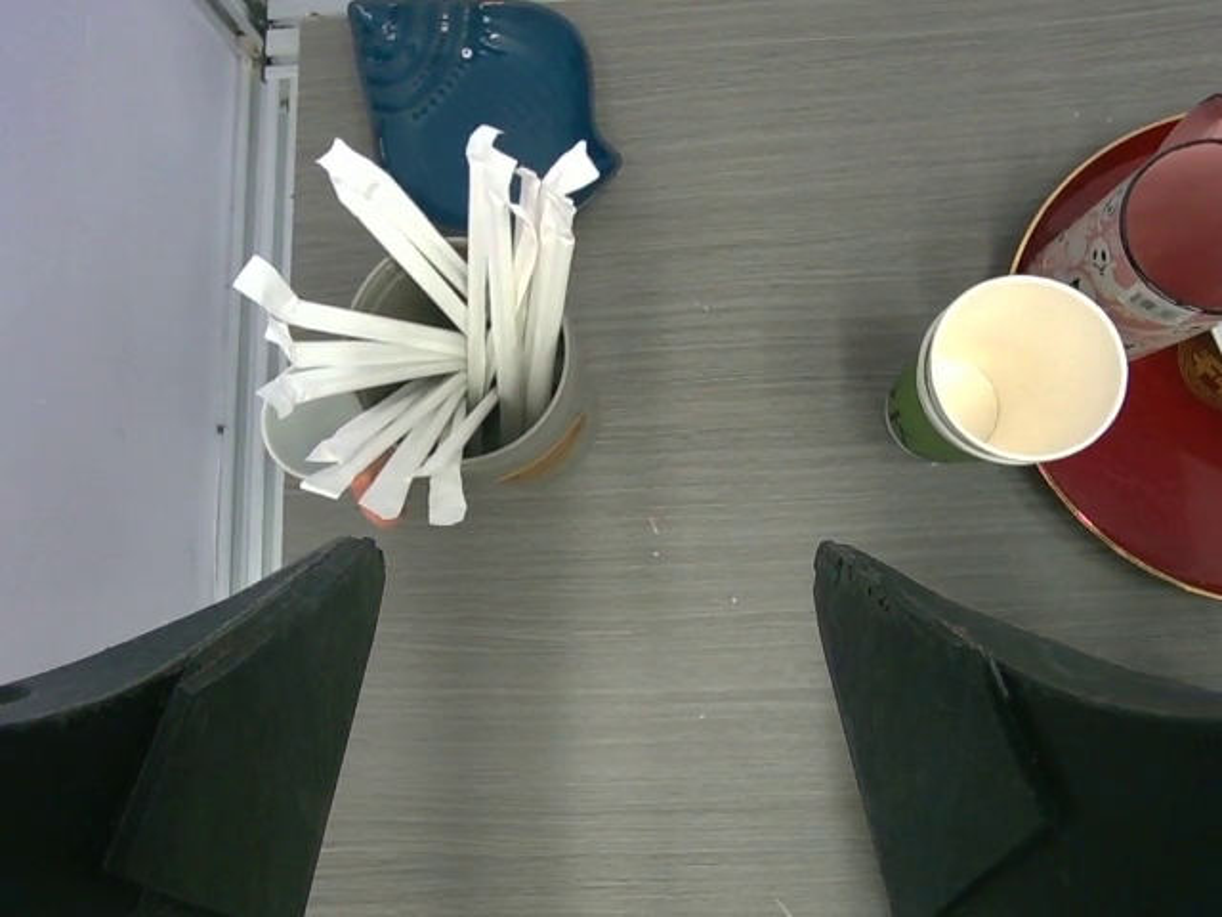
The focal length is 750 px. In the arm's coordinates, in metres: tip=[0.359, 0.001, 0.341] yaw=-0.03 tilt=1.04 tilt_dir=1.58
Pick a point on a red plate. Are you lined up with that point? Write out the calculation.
Red plate: at (1142, 488)
Going straight down, the gripper lands at: (641, 576)
Error right in the picture ≈ 0.305 m
Error up in the picture ≈ 0.049 m
Picture right, in the arm's axes = (cos(yaw), sin(yaw)) = (cos(-0.03), sin(-0.03)) = (1.000, -0.030)
Picture up, in the arm's axes = (-sin(yaw), cos(yaw)) = (0.030, 1.000)
Move = error right · picture right + error up · picture up = 0.305 · (1.000, -0.030) + 0.049 · (0.030, 1.000) = (0.306, 0.040) m
Goal = tip + move = (0.359, 0.001) + (0.306, 0.040) = (0.665, 0.041) m
Distance to move = √(0.306² + 0.040²) = 0.309 m
Lined up (within 0.02 m)? 0.309 ≥ 0.02, so no
